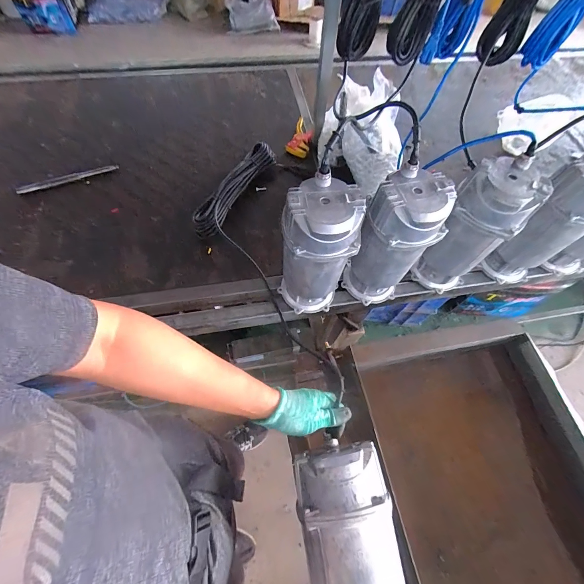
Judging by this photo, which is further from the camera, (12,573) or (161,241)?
(161,241)

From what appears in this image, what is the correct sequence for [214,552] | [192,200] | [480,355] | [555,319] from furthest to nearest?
[555,319]
[192,200]
[480,355]
[214,552]

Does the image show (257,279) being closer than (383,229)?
No

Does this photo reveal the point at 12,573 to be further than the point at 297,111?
No

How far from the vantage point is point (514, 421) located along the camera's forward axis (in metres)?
0.685

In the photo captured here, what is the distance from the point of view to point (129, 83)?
3.794 feet

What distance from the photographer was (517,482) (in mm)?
632

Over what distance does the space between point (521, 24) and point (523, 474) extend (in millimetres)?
923

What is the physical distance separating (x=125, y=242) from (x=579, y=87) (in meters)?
1.826

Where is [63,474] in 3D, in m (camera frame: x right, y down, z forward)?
(-0.145, 0.115, 0.191)

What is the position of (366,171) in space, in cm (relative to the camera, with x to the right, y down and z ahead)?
(20.9, -33.8, 84.6)

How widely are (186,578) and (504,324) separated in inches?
30.32

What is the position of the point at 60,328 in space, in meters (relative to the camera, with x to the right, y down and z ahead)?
(-0.219, 0.035, 0.285)

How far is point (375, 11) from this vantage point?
55.0 centimetres

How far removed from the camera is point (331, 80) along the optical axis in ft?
2.641

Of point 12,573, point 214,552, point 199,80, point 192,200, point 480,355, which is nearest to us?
point 12,573

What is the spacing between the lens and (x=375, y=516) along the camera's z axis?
14.98 inches

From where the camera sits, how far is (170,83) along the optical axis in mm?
1190

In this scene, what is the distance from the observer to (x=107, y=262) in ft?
2.537

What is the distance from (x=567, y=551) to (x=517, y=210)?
0.656 m

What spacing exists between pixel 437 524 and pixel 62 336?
2.571 feet

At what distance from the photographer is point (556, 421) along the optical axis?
64.6cm

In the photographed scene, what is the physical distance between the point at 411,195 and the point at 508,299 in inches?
51.03
